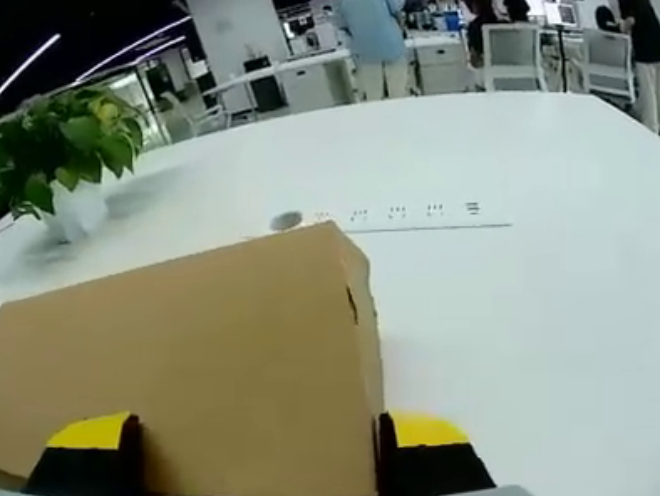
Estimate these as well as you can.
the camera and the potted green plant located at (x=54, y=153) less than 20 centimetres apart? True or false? false
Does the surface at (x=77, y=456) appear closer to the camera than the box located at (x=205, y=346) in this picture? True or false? true
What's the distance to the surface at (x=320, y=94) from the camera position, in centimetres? 280.6 centimetres
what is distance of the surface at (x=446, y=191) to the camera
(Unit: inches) 15.4 inches
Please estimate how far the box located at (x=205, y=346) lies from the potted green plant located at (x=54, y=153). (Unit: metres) 0.542 metres
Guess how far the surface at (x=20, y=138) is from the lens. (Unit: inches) 15.0 inches
